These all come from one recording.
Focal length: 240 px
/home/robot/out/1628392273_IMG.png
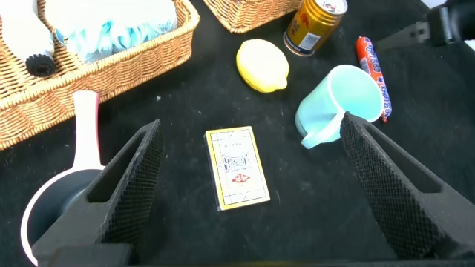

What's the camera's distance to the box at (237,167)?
Around 29.1 cm
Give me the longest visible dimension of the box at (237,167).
Around 9.6 cm
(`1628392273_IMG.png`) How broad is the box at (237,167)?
Around 6.3 cm
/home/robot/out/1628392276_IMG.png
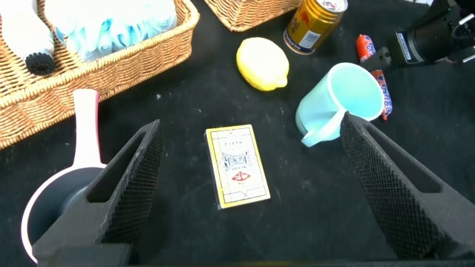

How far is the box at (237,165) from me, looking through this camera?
Around 29.1 cm
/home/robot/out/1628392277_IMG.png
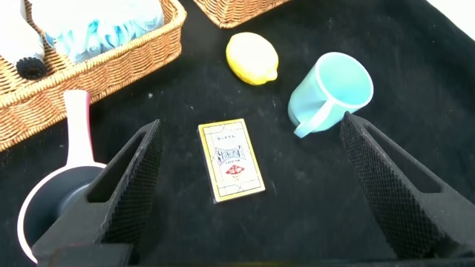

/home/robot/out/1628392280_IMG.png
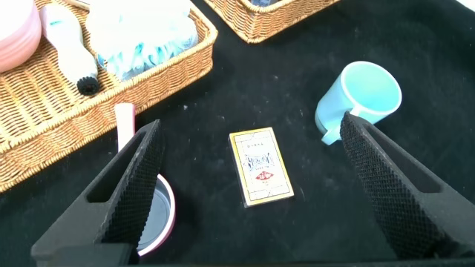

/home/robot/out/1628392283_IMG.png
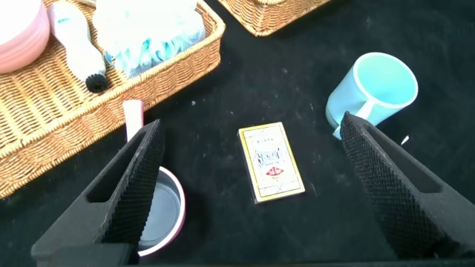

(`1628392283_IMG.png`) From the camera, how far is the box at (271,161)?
Around 30.4 cm
